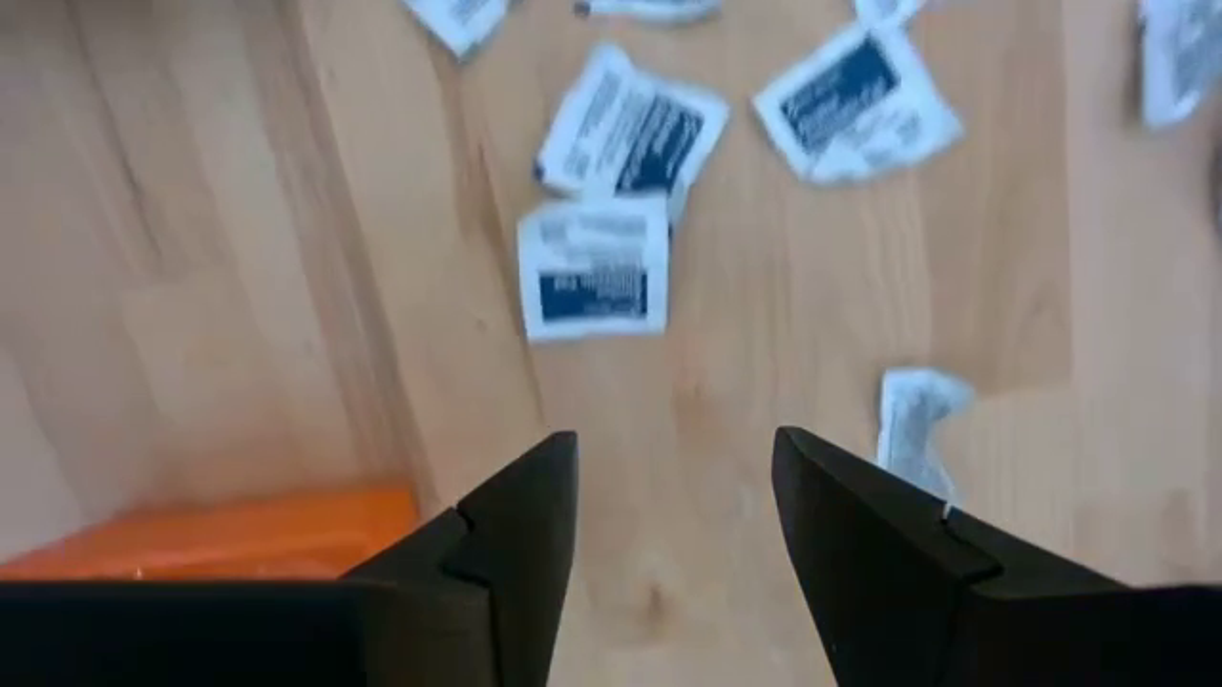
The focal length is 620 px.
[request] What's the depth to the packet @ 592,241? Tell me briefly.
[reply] Around 8.2 inches.
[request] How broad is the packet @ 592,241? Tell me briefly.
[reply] Best guess: 2.0 inches.
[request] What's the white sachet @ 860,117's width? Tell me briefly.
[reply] The white sachet @ 860,117: about 2.0 inches.
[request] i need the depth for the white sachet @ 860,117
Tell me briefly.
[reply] Approximately 7.8 inches.
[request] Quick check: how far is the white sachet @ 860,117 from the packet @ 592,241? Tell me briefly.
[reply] Somewhere around 3.7 inches.
